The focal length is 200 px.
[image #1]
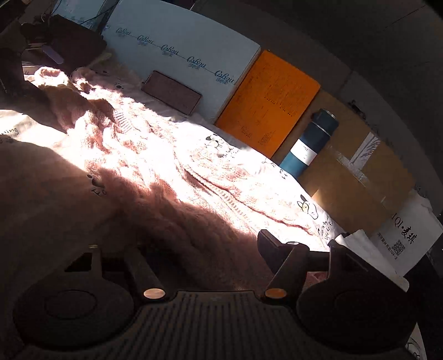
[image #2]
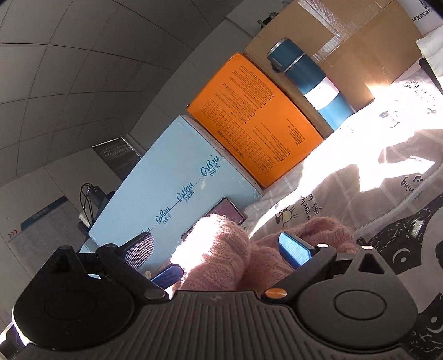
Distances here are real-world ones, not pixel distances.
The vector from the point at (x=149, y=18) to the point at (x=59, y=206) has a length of 107.5 in.
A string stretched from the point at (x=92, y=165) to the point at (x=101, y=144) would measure 26.3 in.
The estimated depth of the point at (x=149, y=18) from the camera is 73.0 in.
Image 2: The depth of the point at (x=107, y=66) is 81.7 in.
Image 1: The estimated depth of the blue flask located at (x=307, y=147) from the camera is 18.3 in.
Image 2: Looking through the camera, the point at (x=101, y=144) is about 143.5 in away.
